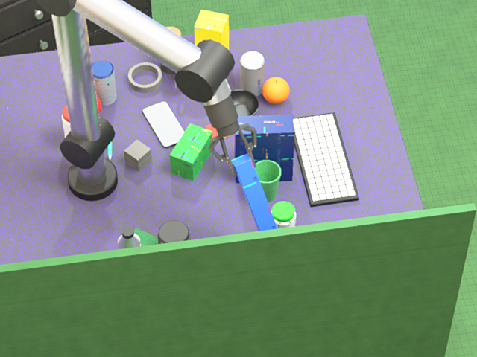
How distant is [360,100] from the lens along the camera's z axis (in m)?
3.92

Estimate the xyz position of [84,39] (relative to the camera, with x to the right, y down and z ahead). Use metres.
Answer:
(-0.358, -0.324, 3.294)

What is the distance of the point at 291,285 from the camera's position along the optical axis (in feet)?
10.95

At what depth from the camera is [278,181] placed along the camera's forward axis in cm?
364.7

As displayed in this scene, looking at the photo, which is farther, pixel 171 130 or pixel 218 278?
pixel 171 130

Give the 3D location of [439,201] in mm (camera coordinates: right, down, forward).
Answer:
(682, 77, 4809)

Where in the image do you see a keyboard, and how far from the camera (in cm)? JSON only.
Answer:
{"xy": [323, 161], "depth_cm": 377.5}

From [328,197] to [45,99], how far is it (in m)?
0.85

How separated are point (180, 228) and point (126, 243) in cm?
13.9

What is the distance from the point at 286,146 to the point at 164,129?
0.39 m

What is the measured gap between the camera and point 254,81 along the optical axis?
3879 mm

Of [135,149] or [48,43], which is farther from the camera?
[48,43]

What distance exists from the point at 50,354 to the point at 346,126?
104.4 centimetres

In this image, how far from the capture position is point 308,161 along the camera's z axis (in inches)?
148.42

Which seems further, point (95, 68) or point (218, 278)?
point (95, 68)

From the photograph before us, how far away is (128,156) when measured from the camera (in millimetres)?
3755

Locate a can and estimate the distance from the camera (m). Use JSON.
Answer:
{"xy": [253, 72], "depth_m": 3.850}

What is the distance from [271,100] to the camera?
12.743 ft

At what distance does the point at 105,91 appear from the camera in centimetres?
386.2
